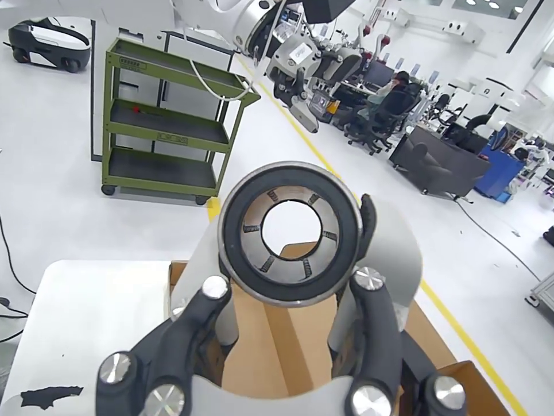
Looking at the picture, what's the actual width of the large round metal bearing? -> 2.0 inches
